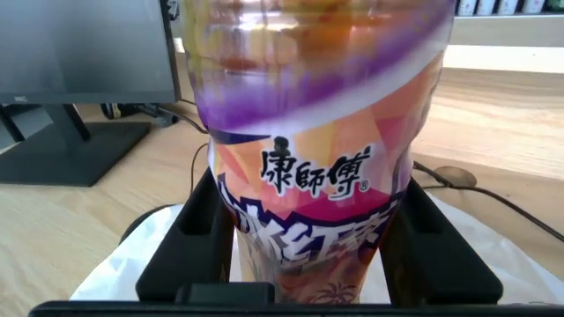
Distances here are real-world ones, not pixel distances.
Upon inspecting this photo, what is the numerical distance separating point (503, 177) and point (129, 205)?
49.1 cm

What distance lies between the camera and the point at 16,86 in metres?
0.439

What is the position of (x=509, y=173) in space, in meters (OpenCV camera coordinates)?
(0.300, 0.022, 0.371)

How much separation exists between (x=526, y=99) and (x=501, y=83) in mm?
34

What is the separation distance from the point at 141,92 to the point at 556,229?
0.513m

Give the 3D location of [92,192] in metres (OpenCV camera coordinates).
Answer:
(-0.272, 0.051, 0.414)

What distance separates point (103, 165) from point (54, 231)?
12.2 cm

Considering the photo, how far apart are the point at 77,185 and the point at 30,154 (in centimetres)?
17.8

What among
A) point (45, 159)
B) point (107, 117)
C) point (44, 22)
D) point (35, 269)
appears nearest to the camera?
point (35, 269)

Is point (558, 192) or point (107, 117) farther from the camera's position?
point (107, 117)

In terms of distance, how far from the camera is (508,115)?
0.348 meters

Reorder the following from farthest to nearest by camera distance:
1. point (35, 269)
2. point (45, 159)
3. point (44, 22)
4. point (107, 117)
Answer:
1. point (107, 117)
2. point (45, 159)
3. point (44, 22)
4. point (35, 269)

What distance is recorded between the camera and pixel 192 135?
0.516 metres

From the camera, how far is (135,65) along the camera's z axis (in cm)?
37.8

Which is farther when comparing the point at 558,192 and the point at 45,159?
the point at 45,159

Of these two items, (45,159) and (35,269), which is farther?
(45,159)

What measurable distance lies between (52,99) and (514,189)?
0.650 metres

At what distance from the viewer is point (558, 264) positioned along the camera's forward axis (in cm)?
26.6

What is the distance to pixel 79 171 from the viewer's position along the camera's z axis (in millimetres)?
446

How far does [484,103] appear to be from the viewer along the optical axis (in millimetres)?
352

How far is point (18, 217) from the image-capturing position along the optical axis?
1.276 ft

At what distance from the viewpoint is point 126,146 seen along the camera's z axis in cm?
48.7

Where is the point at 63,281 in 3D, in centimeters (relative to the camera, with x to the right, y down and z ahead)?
(-22.5, 12.9, 29.6)
